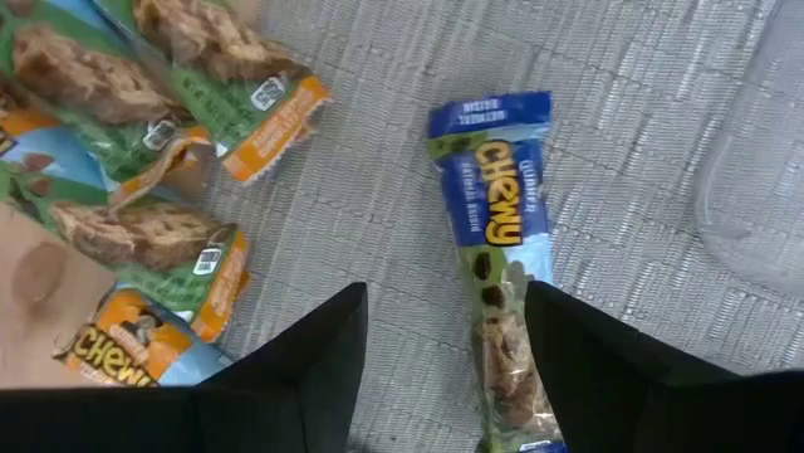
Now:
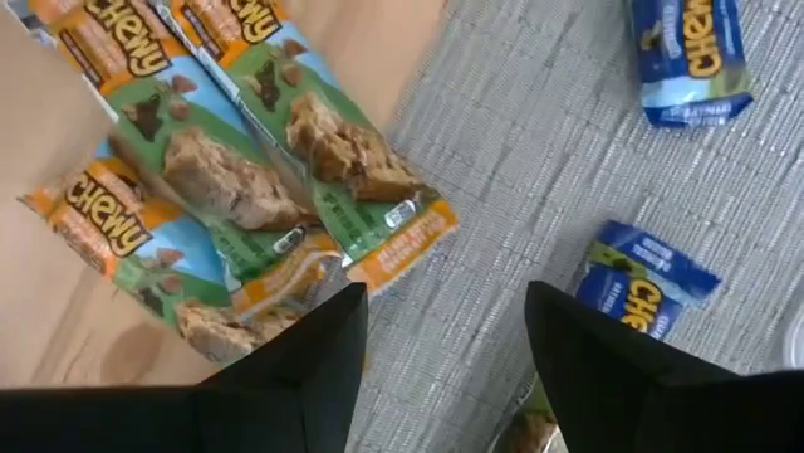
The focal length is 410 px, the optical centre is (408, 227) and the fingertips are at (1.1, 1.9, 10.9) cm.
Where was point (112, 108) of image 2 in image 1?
out of view
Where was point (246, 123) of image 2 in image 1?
[105, 21]
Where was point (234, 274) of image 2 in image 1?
[109, 175]
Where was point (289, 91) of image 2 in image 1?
out of view
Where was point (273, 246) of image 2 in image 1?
[143, 140]
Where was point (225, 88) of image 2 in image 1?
out of view
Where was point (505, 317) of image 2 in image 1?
[399, 197]
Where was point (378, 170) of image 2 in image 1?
[234, 47]
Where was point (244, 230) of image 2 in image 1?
[108, 125]
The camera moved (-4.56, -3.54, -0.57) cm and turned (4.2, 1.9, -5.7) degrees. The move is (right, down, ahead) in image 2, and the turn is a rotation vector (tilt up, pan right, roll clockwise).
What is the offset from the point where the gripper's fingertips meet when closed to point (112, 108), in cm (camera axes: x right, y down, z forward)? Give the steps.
Match in image 1: out of view, so can't triangulate
Estimated depth ≈ 14.1 cm
Right of the camera ≈ -10.4 cm
Down from the camera ≈ -4.1 cm
Offset = (right, down, depth) − fingertips = (-10.4, -4.1, 14.1) − (1.1, 1.9, 10.9) = (-11.5, -6.0, 3.2) cm
Is that point where the fingertips would close? no
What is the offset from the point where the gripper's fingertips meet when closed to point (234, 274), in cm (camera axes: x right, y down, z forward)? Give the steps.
Match in image 1: (109, 175)
Lens distortion: small
Without the rotation = (109, 175) rotated by (-4.2, -1.9, 5.7) degrees = (96, 174)
Shift in x = 96 − 234 = -138 px
Pixels from centre = 96 − 408 = -312 px
Depth = (focal length × move right − pixels from centre × move ahead) ÷ shift = (410 × (-4.56) − (-312) × (-0.57)) ÷ (-138) = (-1869.6 − 177.84) ÷ (-138) = -2047.44 ÷ (-138) = 14.8 cm
Right of the camera = (x − centre x) × depth ÷ focal length = (234 − 408) × 14.8 ÷ 410 = -6.3 cm
Down from the camera = (y − centre y) × depth ÷ focal length = (274 − 227) × 14.8 ÷ 410 = 1.7 cm
Offset = (right, down, depth) − fingertips = (-6.3, 1.7, 14.8) − (1.1, 1.9, 10.9) = (-7.4, -0.2, 3.9) cm
Is that point where the fingertips would close? no
